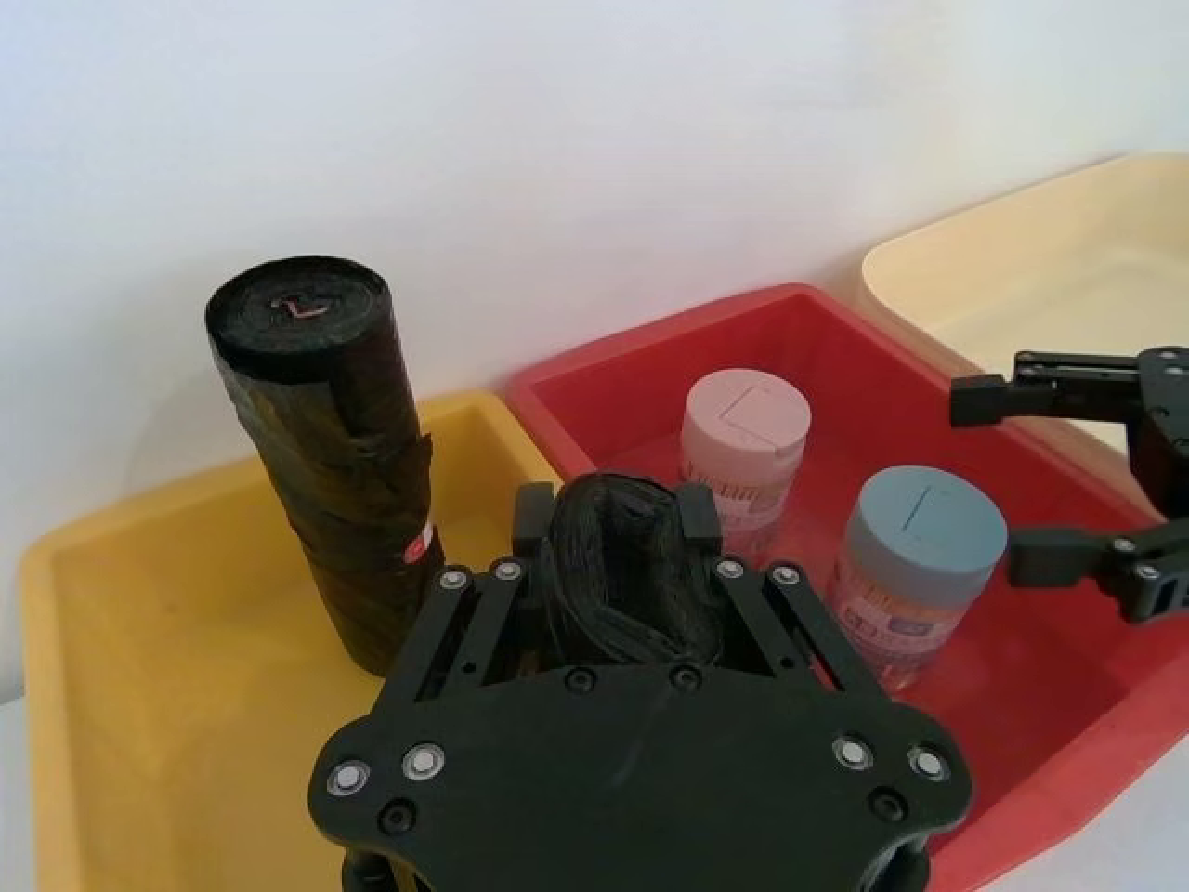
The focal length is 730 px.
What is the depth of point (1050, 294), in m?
0.540
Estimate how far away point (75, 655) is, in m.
0.236
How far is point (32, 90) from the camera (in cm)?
17.7
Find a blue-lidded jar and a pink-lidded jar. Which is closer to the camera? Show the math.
Blue-lidded jar: at (922, 560), depth ≈ 24.4 cm
Pink-lidded jar: at (744, 437), depth ≈ 28.9 cm
Comparison: 24.4 < 28.9
Closer: blue-lidded jar
